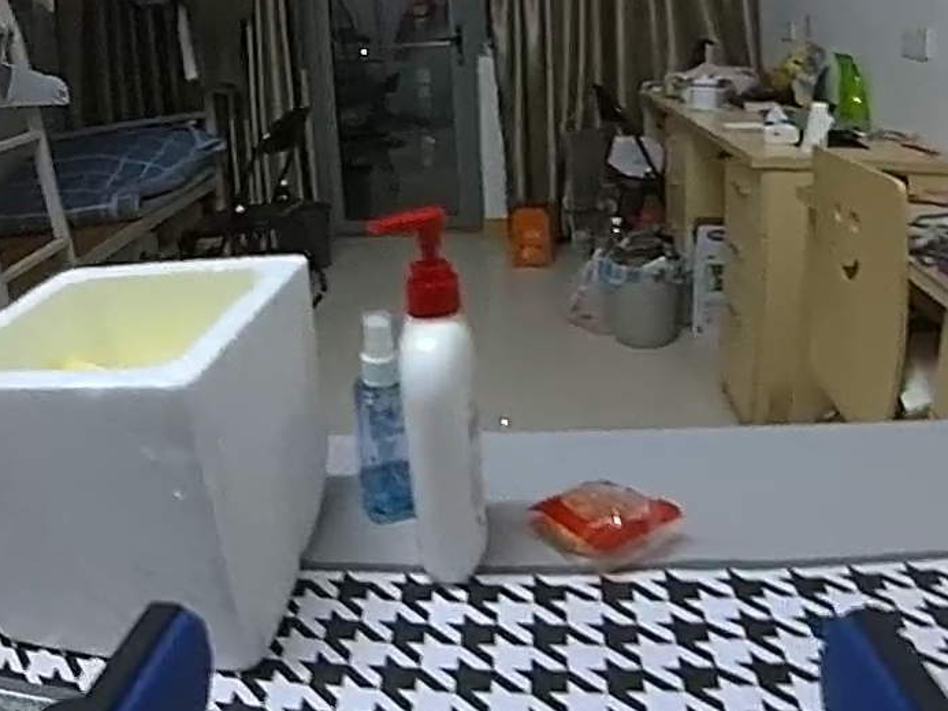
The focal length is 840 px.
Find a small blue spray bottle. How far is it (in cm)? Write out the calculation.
Pixel: (378, 405)
Edge pixels: (367, 313), (389, 522)
Apparent span = sqrt((389 - 367)^2 + (522 - 313)^2) = 210 px
Real span: about 13.1 cm
Depth = focal length * real span / apparent span = 840 * 13.1 / 210 = 52.4 cm
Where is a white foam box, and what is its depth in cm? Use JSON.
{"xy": [127, 442], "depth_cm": 33.2}
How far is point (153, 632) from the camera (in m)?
0.10
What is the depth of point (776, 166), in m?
1.75
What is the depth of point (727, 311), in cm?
221.3
